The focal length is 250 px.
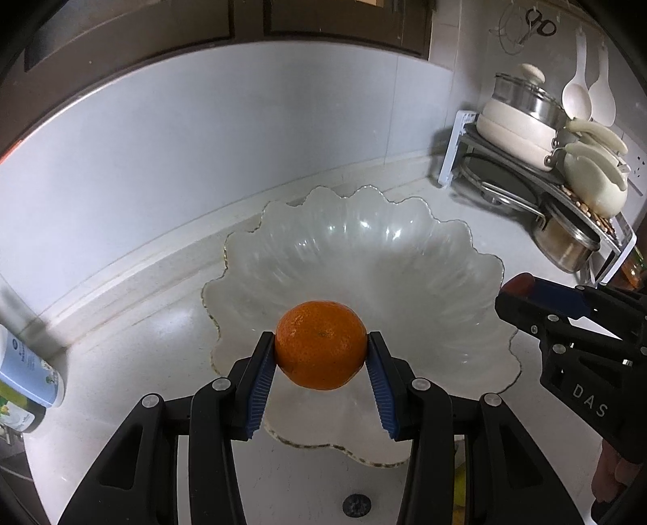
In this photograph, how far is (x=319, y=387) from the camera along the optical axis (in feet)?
0.345

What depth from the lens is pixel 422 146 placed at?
1.375 feet

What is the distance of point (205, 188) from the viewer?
244 mm

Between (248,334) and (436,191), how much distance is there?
43.0 cm

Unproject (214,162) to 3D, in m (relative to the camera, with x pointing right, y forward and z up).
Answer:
(-0.113, 0.231, 0.120)

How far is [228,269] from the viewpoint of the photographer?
21.2cm

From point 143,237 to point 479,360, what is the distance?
366mm

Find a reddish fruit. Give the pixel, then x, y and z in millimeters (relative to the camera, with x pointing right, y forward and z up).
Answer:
[519, 283], at (129, 124, -6)

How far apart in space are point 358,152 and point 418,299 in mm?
235

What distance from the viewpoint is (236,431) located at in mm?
61

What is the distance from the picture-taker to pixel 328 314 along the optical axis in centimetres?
11.1

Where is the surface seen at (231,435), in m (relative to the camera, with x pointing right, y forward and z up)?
(-0.027, 0.062, -0.050)

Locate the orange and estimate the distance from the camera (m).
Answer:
(322, 350), 0.101 m

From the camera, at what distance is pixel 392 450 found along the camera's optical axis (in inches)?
4.72

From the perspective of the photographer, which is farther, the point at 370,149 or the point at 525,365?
the point at 370,149

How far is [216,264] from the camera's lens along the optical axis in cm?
29.9

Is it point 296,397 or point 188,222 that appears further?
point 188,222

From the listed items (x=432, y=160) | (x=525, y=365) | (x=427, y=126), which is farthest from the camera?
(x=432, y=160)

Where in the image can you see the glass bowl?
(364, 259)

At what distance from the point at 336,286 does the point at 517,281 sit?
183 mm
